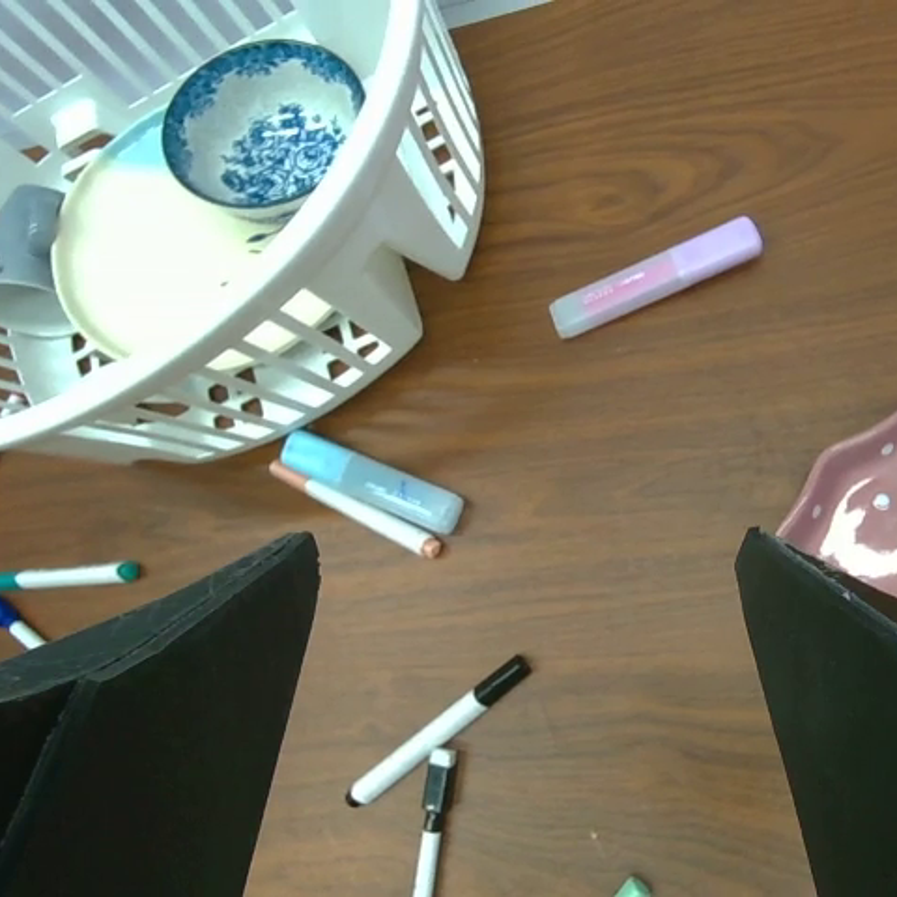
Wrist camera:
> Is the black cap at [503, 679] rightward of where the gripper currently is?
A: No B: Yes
A
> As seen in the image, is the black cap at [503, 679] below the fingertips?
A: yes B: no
A
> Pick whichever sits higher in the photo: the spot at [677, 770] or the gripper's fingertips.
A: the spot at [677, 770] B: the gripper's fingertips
B
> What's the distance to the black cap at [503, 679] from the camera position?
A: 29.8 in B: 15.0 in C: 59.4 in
B
